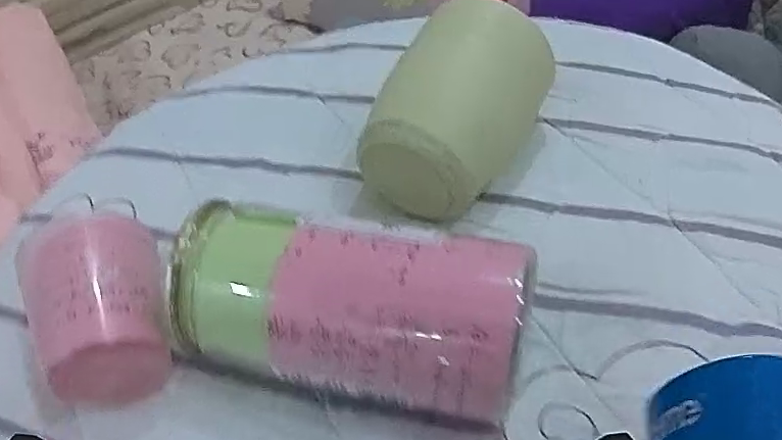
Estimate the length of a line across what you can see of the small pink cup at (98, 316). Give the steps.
Physical size ≈ 8.6 cm
Edges: (81, 211), (114, 405)
Size in pixels = √((114 - 81)² + (405 - 211)²) = 197 px
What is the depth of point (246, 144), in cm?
37.1
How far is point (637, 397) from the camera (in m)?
0.227
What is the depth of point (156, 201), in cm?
35.0
